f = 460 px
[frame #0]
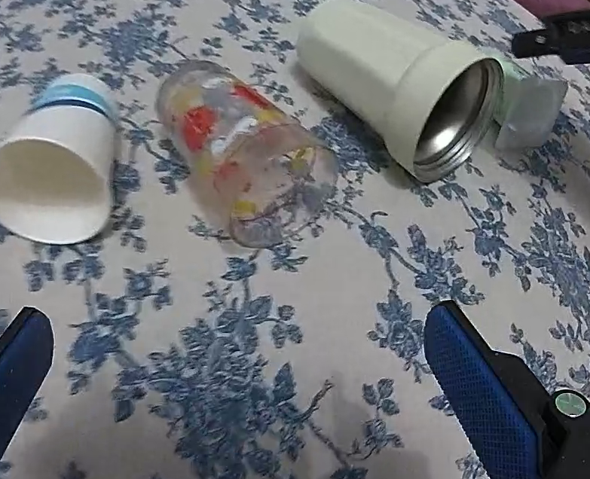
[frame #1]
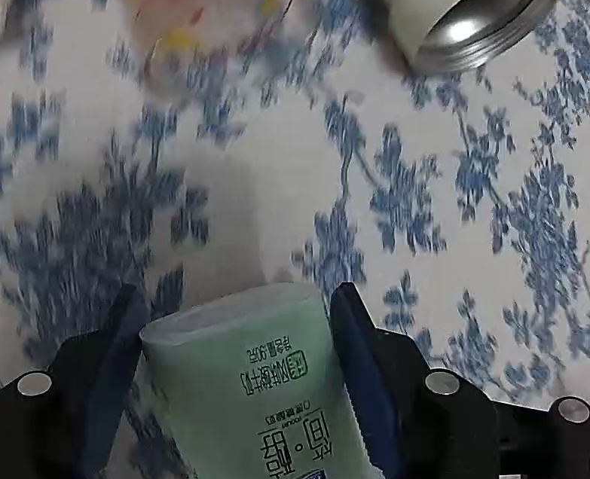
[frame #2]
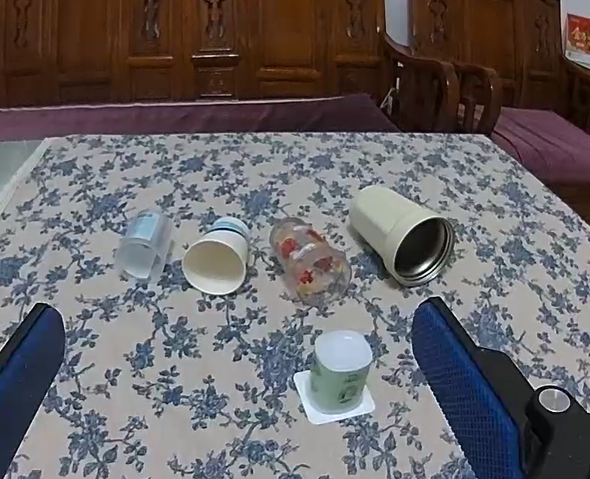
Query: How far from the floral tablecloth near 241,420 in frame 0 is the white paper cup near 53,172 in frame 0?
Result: 14.6 centimeters
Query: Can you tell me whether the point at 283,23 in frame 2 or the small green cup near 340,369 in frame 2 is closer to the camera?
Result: The small green cup near 340,369 in frame 2
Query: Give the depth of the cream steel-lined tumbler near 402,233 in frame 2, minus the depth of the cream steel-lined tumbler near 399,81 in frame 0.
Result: 25.7 centimeters
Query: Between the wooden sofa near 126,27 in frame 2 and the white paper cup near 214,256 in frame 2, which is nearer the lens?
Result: The white paper cup
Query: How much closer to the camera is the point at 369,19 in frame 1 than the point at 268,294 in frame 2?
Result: 30.7 centimeters
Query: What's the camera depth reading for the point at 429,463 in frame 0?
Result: 19.2 centimeters
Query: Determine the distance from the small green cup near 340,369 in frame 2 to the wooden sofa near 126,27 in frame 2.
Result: 144.5 centimeters
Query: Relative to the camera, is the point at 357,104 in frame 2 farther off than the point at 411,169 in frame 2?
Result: Yes
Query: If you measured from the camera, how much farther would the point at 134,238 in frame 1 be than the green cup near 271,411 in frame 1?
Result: 6.1 centimeters
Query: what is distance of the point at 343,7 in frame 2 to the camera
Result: 146.1 centimeters
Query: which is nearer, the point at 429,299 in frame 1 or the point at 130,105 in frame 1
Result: The point at 130,105 in frame 1
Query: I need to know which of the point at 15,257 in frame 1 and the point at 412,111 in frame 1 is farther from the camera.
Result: The point at 412,111 in frame 1
